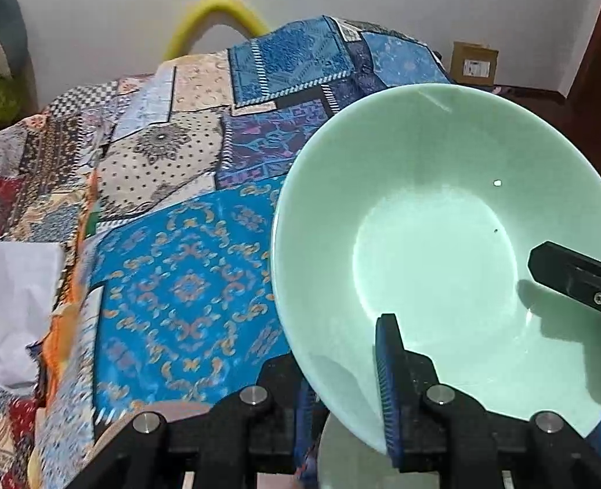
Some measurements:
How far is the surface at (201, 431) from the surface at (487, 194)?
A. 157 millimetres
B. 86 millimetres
A

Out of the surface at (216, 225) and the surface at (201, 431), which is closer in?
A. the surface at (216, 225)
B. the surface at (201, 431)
B

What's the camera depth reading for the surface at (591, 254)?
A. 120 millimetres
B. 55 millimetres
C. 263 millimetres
A

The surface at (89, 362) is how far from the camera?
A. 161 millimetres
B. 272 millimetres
B

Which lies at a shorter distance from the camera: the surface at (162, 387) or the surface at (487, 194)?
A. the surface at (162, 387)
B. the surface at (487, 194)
B

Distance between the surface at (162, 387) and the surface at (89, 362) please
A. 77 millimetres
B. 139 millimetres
A

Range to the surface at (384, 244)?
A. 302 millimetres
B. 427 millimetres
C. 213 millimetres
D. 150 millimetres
D

